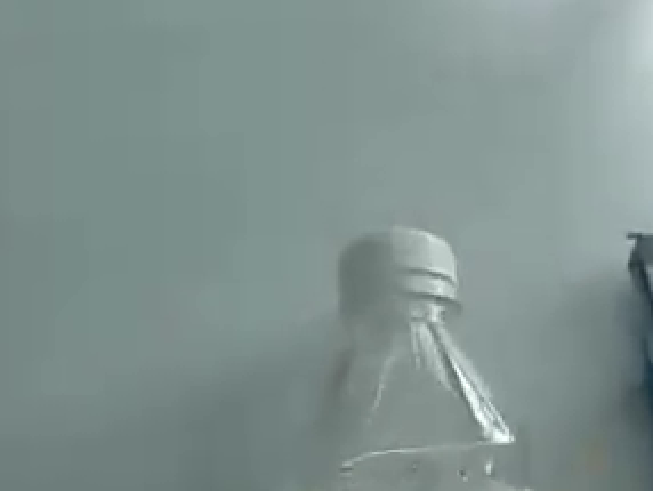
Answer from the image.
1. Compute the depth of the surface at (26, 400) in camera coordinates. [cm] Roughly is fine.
Depth: 14 centimetres.
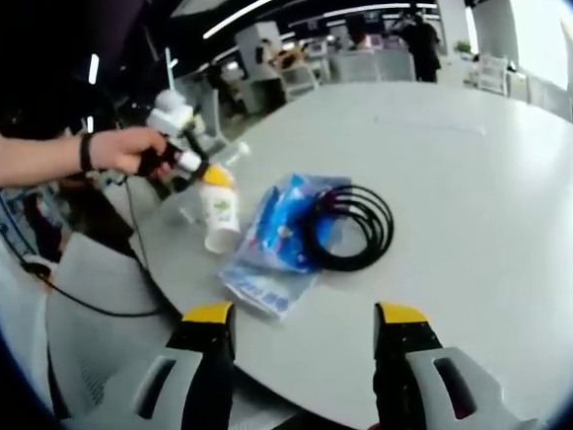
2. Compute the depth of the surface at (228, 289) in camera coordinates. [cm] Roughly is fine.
Depth: 25 centimetres.
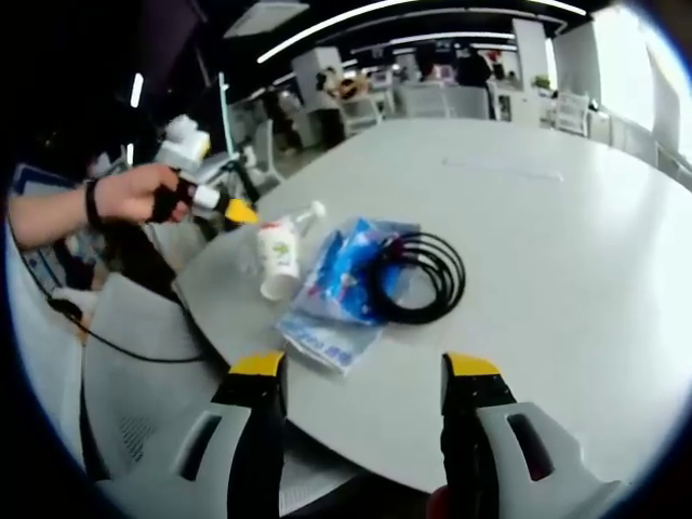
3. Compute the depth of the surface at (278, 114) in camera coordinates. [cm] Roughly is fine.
Depth: 361 centimetres.
